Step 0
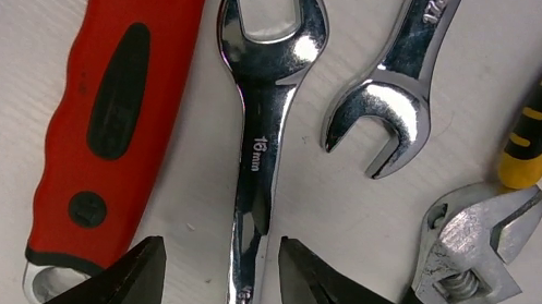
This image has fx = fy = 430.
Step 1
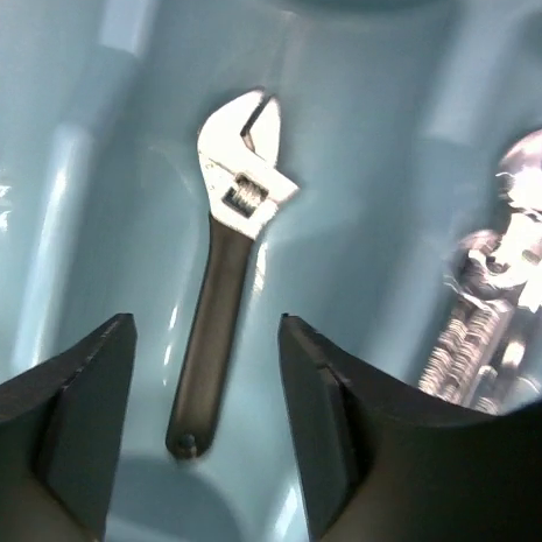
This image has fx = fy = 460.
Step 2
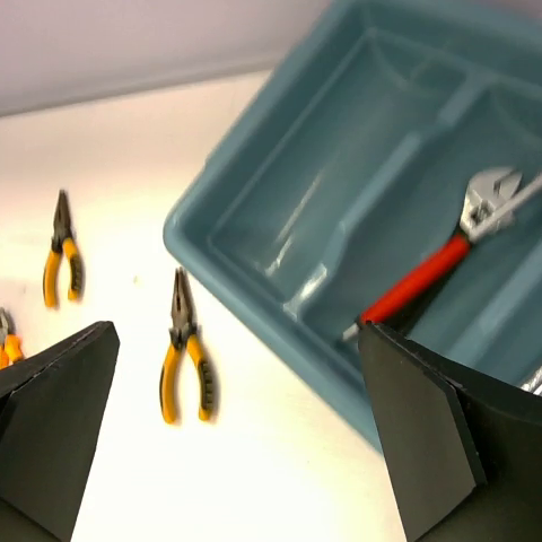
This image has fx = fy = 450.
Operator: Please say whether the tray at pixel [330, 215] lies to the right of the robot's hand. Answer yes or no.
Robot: Yes.
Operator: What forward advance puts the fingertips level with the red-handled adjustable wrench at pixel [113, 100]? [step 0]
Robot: Around 16 millimetres to go.
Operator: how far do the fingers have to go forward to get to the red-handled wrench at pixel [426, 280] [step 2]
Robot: Roughly 143 millimetres ahead of the tips.
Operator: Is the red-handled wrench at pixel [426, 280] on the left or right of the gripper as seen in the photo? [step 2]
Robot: Should be right.
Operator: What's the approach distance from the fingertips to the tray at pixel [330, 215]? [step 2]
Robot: Around 233 millimetres to go.
